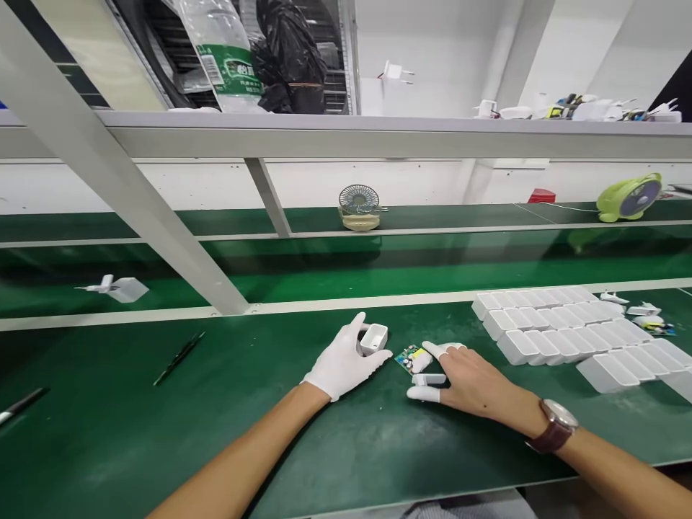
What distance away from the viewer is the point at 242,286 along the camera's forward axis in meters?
0.677

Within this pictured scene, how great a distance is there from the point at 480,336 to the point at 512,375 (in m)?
0.095

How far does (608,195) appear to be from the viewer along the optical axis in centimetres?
83.7

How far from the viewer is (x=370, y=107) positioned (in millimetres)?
1968

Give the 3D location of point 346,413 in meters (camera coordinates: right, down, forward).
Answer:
(0.002, 0.303, 0.338)

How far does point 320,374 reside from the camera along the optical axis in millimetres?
348

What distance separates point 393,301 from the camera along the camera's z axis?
17.65 inches

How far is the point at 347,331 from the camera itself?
390 millimetres

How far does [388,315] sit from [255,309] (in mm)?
310

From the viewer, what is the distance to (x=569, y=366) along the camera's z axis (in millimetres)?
338

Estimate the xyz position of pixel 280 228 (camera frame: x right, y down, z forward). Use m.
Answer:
(-0.231, -0.151, 0.898)

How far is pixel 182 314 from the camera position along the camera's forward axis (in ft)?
1.979

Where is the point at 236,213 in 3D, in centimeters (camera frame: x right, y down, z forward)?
(-68.5, -39.5, 162.7)

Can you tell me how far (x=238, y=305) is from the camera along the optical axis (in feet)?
1.837

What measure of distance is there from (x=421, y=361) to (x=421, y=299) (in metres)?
0.148
